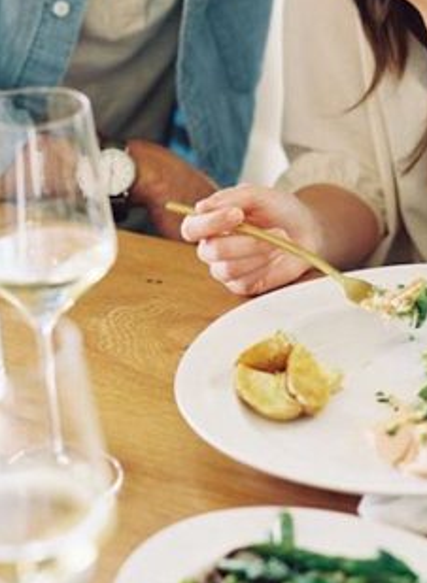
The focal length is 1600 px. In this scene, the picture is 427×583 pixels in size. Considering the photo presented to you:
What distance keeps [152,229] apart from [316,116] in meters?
0.28

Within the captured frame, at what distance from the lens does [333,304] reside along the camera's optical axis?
1423 millimetres

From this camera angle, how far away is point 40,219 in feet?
3.37

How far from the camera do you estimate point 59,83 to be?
2078 mm

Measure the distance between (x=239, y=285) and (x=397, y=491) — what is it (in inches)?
15.5

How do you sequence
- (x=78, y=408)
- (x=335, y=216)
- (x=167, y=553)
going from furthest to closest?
1. (x=335, y=216)
2. (x=167, y=553)
3. (x=78, y=408)

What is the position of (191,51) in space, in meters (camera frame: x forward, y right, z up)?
(2.19, -0.03, 0.33)

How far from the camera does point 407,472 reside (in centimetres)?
114

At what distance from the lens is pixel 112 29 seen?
84.5 inches

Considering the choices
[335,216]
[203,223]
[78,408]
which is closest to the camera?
[78,408]

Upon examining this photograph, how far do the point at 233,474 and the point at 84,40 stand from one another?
1.07m

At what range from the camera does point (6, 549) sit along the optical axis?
33.2 inches

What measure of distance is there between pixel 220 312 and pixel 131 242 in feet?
0.59

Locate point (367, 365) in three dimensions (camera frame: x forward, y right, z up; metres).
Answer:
(1.33, 0.13, -0.06)

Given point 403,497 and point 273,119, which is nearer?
point 403,497

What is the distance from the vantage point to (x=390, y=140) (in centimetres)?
186

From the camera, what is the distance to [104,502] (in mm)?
855

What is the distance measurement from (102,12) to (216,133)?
26cm

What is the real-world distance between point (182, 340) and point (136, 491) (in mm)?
245

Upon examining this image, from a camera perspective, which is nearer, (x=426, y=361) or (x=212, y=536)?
(x=212, y=536)

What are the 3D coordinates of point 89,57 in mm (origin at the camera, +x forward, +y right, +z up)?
(2160, -168, 318)

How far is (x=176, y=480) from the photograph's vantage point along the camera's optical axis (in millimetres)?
1194
